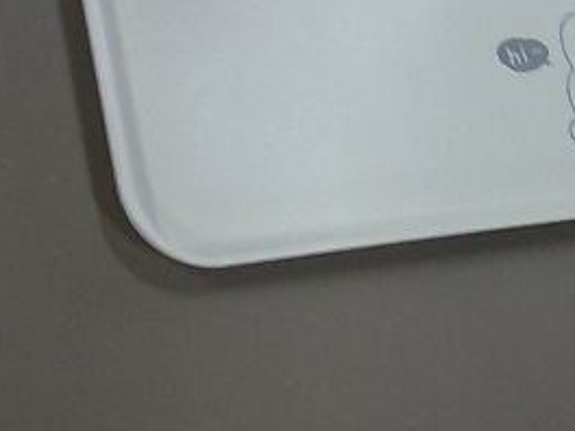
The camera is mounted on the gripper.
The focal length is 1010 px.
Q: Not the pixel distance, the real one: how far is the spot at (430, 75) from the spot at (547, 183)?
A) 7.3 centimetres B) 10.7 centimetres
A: A
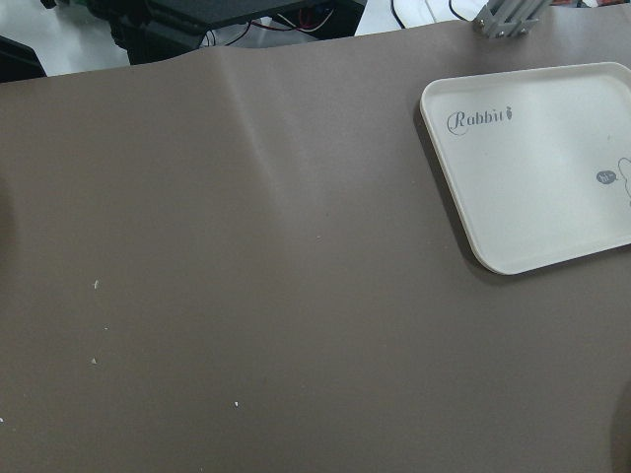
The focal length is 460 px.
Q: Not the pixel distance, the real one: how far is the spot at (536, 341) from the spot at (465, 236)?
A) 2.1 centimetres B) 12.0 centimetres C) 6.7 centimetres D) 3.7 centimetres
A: B
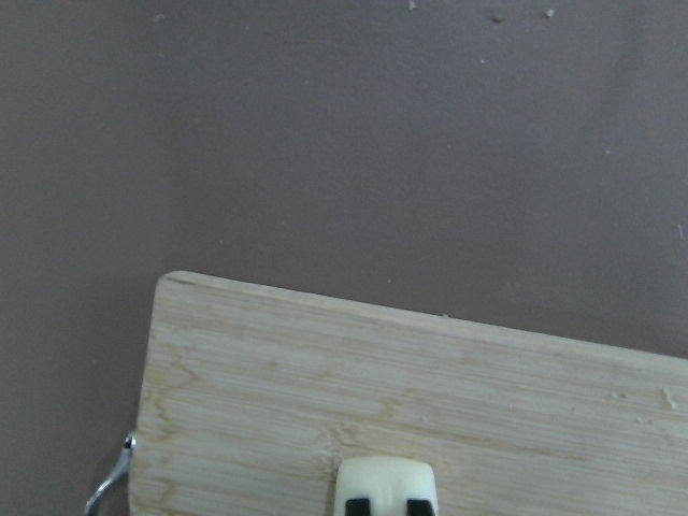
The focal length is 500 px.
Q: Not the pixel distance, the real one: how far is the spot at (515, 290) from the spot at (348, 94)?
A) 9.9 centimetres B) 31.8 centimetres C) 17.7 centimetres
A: A
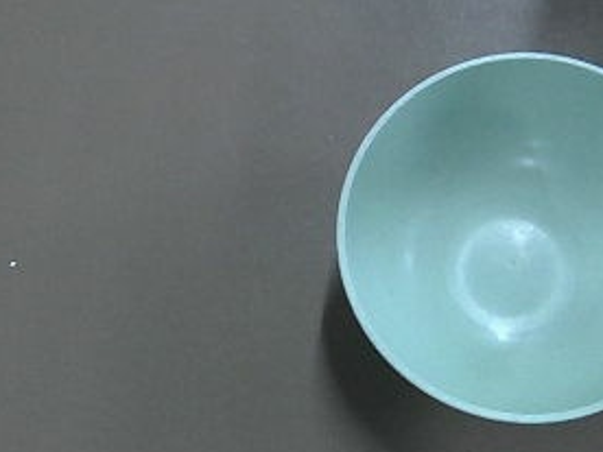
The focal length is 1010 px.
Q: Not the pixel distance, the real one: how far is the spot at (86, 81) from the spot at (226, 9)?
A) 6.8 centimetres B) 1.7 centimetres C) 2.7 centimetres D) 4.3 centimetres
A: A
